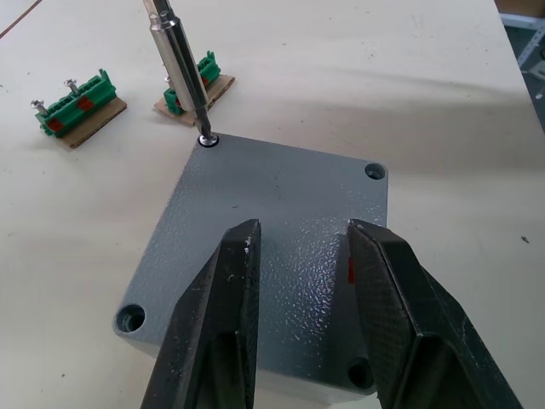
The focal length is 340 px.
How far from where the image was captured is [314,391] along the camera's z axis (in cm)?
9.4

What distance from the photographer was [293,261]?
100 millimetres

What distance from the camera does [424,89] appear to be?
9.55 inches

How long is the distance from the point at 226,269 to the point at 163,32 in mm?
65

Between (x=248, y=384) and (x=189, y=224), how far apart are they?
0.06 metres

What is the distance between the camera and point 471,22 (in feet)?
0.97

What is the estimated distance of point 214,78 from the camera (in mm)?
224

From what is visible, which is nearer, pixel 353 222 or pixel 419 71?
pixel 353 222

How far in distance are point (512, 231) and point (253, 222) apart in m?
0.16

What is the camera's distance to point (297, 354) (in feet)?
0.28

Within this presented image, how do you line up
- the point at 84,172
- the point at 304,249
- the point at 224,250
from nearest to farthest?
the point at 224,250, the point at 304,249, the point at 84,172

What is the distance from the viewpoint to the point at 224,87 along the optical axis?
225 millimetres

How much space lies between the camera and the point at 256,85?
234mm

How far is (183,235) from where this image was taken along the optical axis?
104 millimetres

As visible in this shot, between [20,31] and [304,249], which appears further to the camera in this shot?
[20,31]

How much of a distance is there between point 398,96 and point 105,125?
0.643 feet

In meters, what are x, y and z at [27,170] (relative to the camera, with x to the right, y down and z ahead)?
(-0.139, -0.019, 0.188)

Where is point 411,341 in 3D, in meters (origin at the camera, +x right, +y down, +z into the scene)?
(0.024, 0.024, 0.058)

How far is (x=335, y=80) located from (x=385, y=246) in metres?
0.19

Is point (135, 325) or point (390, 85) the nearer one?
point (135, 325)

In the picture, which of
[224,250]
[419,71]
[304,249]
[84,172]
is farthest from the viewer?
[419,71]

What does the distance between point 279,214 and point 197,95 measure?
0.151 ft

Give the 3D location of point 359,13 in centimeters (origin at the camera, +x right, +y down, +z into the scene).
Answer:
(7.7, -17.0, 29.7)
